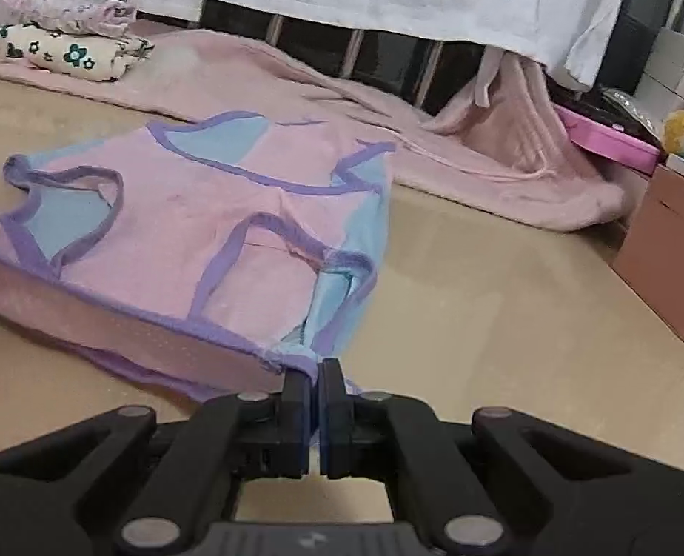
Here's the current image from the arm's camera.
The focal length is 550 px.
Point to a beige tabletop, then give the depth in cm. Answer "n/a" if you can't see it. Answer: (503, 298), 40.1 cm
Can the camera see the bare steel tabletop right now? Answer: nope
